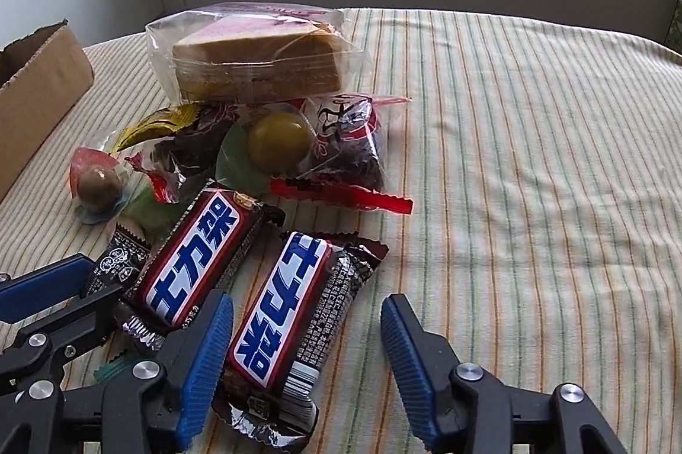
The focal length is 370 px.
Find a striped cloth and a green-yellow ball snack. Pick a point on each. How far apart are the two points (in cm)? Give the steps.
Striped cloth: pixel (567, 189), depth ≈ 14.1 cm
Green-yellow ball snack: pixel (277, 141), depth ≈ 15.8 cm
Gap across the image ≈ 13.9 cm
Depth gap = 15.8 - 14.1 = 1.7 cm
Straight-line distance = √(gap across the image² + depth gap²) = √(13.9² + 1.7²) = 14.0 cm
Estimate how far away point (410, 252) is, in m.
0.140
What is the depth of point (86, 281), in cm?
14.5
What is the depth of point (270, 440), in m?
0.099
